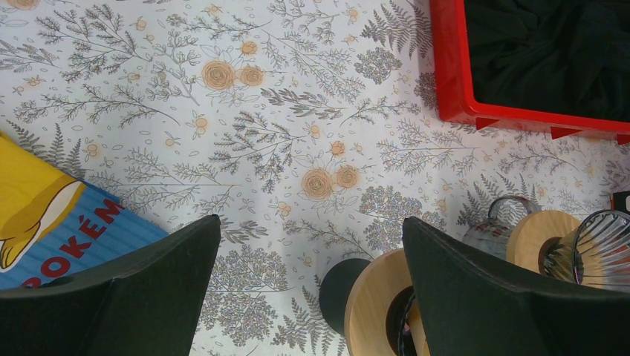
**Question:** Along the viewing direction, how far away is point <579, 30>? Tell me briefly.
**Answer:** 47.8 cm, roughly.

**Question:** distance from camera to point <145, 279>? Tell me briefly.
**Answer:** Around 8.5 cm.

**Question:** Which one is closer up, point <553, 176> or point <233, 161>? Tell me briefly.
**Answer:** Point <233, 161>, I think.

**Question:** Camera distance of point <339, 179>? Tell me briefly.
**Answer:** Approximately 40.8 cm.

